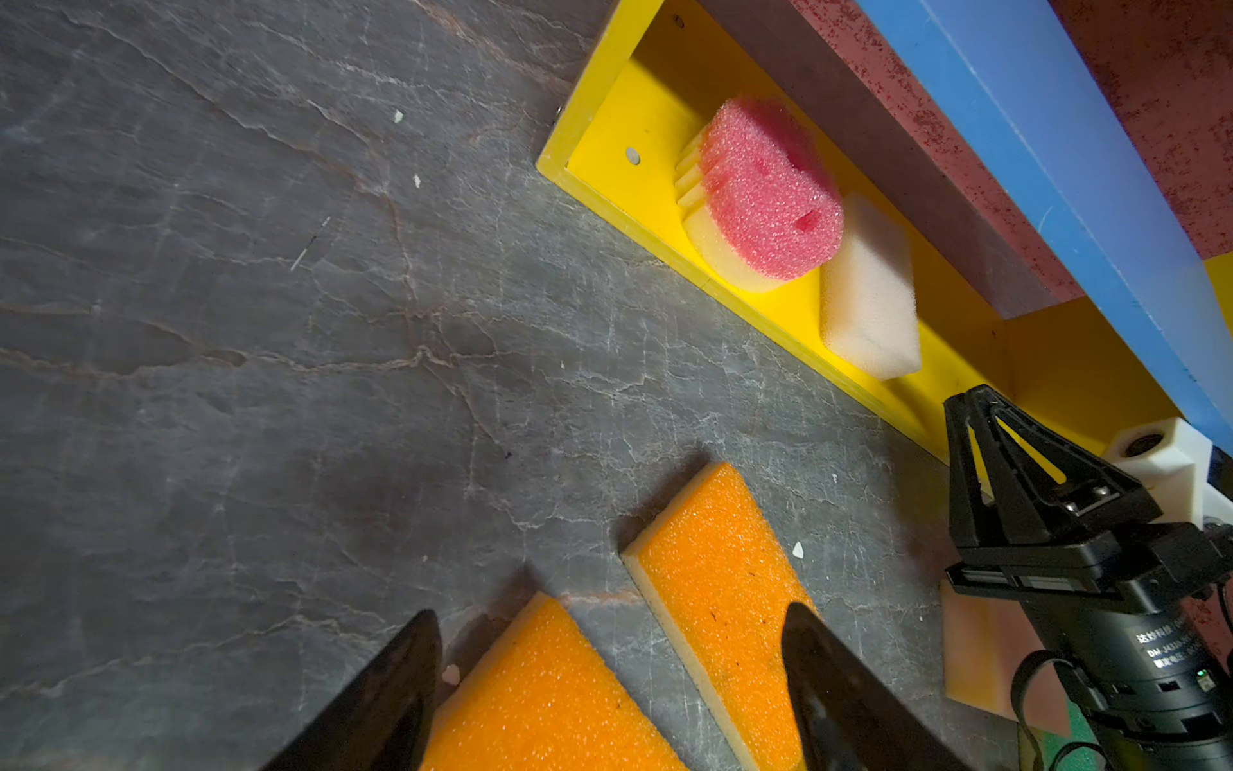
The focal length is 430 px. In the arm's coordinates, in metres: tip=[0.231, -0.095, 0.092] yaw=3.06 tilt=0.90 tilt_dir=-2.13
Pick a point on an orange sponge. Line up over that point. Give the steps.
Orange sponge: at (713, 574)
Where the gripper would land: (494, 589)
Offset right in the image: about 0.092 m
Offset up in the image: about 0.002 m
Image right, in the arm's axes = (cos(yaw), sin(yaw)) = (cos(3.06), sin(3.06)) = (-0.997, 0.082)
Image up, in the arm's axes = (-sin(yaw), cos(yaw)) = (-0.082, -0.997)
Move = offset right * image right + offset up * image up = 0.092 * (-0.997, 0.082) + 0.002 * (-0.082, -0.997) = (-0.092, 0.006) m
Goal = tip + move = (0.231, -0.095) + (-0.092, 0.006) = (0.139, -0.089) m
Length of the move = sqrt((-0.092)^2 + 0.006^2) = 0.092 m
Lined up before the move (within 0.02 m)? 0.092 >= 0.02, so no
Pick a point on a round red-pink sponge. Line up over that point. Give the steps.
Round red-pink sponge: at (772, 196)
Where the gripper would land: (494, 589)
Offset right in the image: about 0.121 m
Offset up in the image: about 0.176 m
Image right, in the arm's axes = (cos(yaw), sin(yaw)) = (cos(3.06), sin(3.06)) = (-0.997, 0.082)
Image up, in the arm's axes = (-sin(yaw), cos(yaw)) = (-0.082, -0.997)
Move = offset right * image right + offset up * image up = 0.121 * (-0.997, 0.082) + 0.176 * (-0.082, -0.997) = (-0.135, -0.166) m
Goal = tip + move = (0.231, -0.095) + (-0.135, -0.166) = (0.096, -0.261) m
Length of the move = sqrt((-0.135)^2 + (-0.166)^2) = 0.214 m
Lined up before the move (within 0.02 m)? 0.214 >= 0.02, so no
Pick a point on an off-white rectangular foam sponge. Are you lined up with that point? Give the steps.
Off-white rectangular foam sponge: at (871, 333)
Where the gripper would land: (494, 589)
Offset right in the image: about 0.215 m
Offset up in the image: about 0.128 m
Image right, in the arm's axes = (cos(yaw), sin(yaw)) = (cos(3.06), sin(3.06)) = (-0.997, 0.082)
Image up, in the arm's axes = (-sin(yaw), cos(yaw)) = (-0.082, -0.997)
Move = offset right * image right + offset up * image up = 0.215 * (-0.997, 0.082) + 0.128 * (-0.082, -0.997) = (-0.225, -0.110) m
Goal = tip + move = (0.231, -0.095) + (-0.225, -0.110) = (0.006, -0.205) m
Length of the move = sqrt((-0.225)^2 + (-0.110)^2) = 0.250 m
Lined up (within 0.02 m)? 0.250 >= 0.02, so no
